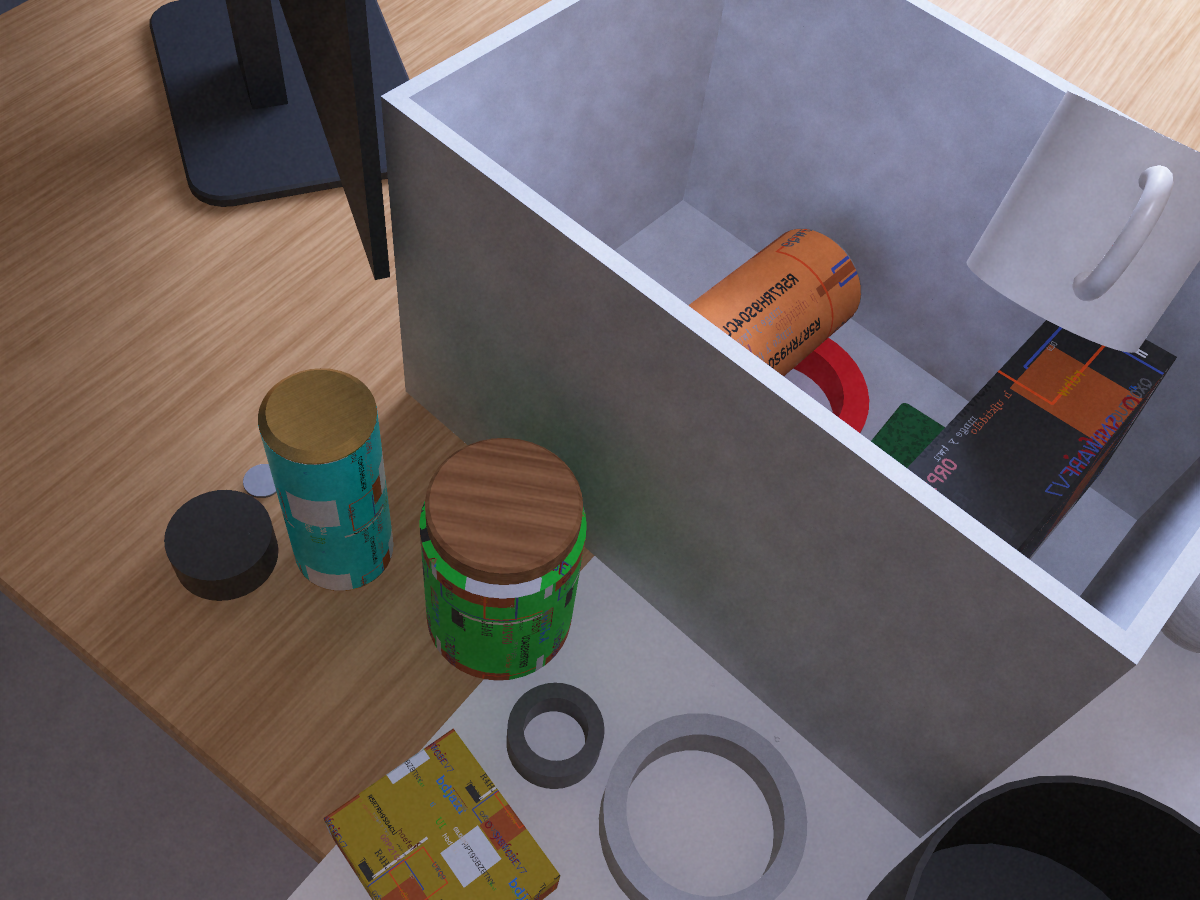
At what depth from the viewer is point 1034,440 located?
0.520 meters

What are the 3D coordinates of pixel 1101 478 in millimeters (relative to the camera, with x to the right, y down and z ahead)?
(302, 17, 674)

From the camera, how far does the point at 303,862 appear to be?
130.6cm

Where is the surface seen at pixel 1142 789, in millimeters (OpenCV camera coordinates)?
(283, 177, 583)

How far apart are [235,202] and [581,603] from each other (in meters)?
0.366

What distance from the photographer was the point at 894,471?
410 millimetres

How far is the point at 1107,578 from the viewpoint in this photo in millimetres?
573

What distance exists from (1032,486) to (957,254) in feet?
0.638

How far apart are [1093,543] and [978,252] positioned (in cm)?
23.1

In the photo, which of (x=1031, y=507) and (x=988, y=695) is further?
(x=1031, y=507)

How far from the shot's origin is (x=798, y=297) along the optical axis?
0.627 metres

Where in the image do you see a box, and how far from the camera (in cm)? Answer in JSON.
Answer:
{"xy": [440, 833], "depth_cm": 51.0}

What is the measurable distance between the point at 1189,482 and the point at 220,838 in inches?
44.99

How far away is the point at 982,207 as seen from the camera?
2.028 feet

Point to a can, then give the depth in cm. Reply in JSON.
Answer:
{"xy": [329, 476], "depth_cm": 50.5}

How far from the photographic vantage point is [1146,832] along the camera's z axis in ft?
1.628

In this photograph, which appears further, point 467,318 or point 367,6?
point 367,6

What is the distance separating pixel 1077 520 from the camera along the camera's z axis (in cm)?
66.9

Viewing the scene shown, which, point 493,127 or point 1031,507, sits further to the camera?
point 493,127
